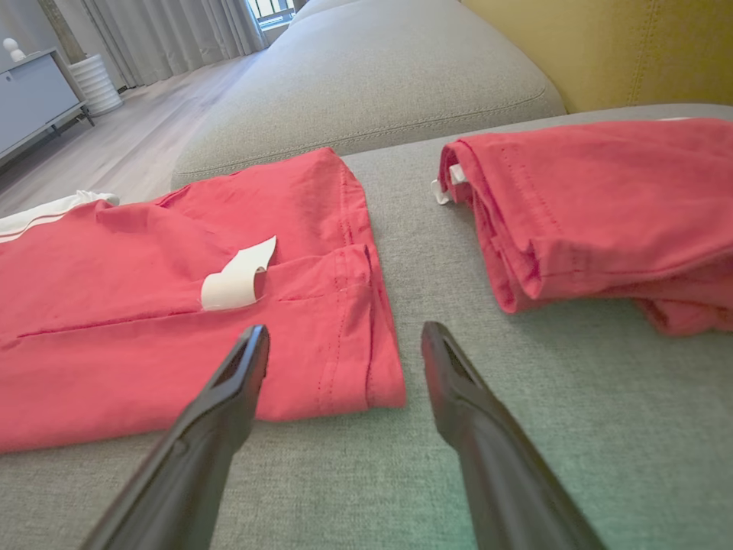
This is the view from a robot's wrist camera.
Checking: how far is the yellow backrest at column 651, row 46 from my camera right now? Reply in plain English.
The distance between the camera and the yellow backrest at column 651, row 46 comes out to 39.3 centimetres.
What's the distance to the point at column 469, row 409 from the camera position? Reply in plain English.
Relative to the camera, the point at column 469, row 409 sits at a depth of 8.0 centimetres.
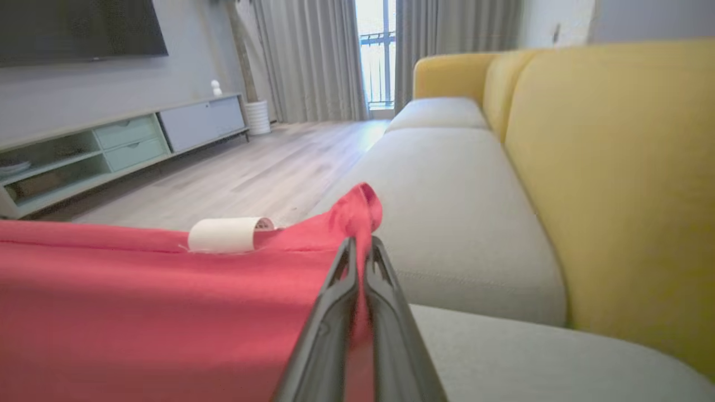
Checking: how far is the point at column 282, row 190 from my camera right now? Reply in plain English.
The distance between the camera and the point at column 282, row 190 comes out to 172.4 centimetres.
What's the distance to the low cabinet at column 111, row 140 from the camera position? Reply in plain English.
Relative to the camera, the low cabinet at column 111, row 140 sits at a depth of 174.4 centimetres.
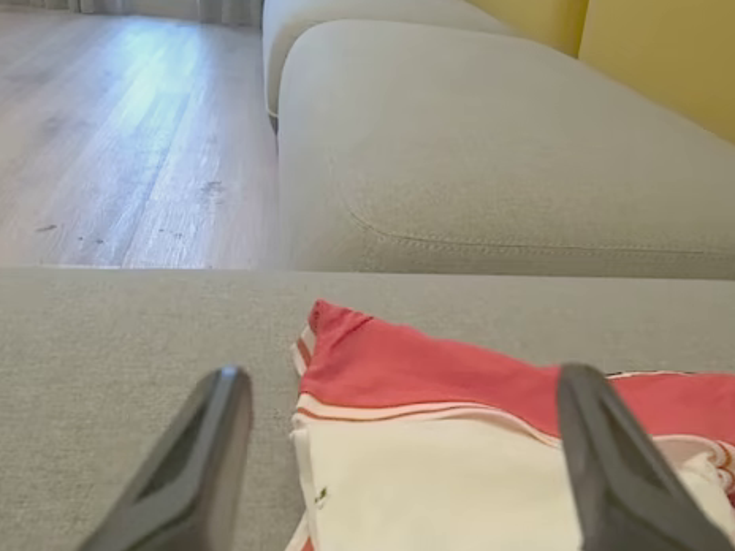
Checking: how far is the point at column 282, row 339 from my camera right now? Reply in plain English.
The distance between the camera and the point at column 282, row 339 comes out to 36.8 centimetres.
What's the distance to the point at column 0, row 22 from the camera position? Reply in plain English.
Relative to the camera, the point at column 0, row 22 sits at a depth of 302.4 centimetres.
